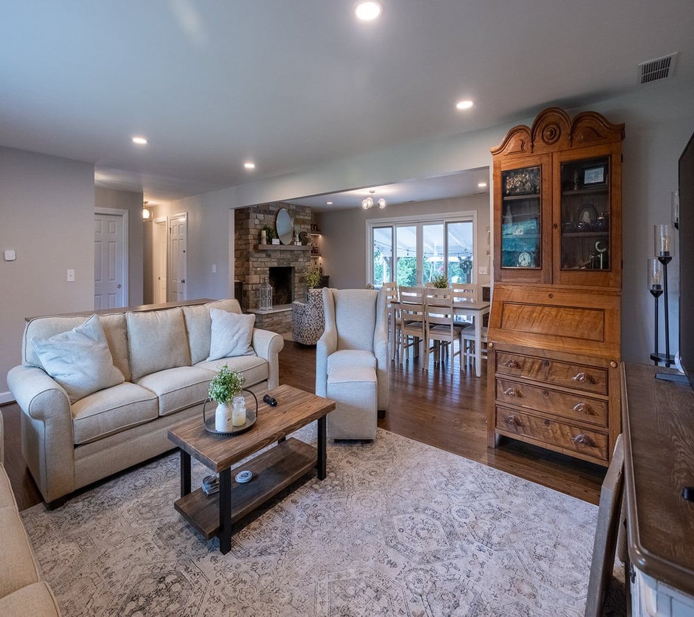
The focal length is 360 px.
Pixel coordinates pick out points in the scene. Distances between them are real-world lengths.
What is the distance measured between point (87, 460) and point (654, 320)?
12.2ft

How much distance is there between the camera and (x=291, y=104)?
105 inches

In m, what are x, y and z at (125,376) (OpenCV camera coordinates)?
(-1.65, 0.51, 2.72)

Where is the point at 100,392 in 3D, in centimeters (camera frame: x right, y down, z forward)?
(-160, 55, 238)

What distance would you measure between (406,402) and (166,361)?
85.8 inches

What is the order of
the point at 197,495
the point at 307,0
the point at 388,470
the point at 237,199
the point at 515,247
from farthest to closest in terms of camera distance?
the point at 237,199, the point at 515,247, the point at 388,470, the point at 197,495, the point at 307,0

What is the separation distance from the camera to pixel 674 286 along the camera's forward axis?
2.43 metres

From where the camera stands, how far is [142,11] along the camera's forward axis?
1.68 m

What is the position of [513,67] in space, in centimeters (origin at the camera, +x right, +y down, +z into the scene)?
(99, -142, 216)

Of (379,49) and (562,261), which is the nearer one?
(379,49)

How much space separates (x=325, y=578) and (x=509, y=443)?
1779 millimetres

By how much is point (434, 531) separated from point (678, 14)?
8.91ft

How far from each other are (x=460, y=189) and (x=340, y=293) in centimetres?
371

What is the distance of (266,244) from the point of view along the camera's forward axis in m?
6.56

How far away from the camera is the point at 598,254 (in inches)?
97.6

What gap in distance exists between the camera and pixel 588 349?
2.29 meters

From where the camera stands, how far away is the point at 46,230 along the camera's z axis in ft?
12.8

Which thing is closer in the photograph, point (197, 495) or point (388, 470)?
point (197, 495)

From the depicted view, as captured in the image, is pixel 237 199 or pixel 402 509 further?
pixel 237 199

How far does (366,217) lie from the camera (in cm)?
808

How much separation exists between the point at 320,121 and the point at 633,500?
3.06 m

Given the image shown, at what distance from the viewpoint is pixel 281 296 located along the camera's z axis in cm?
747

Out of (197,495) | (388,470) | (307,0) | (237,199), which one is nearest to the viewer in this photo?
(307,0)
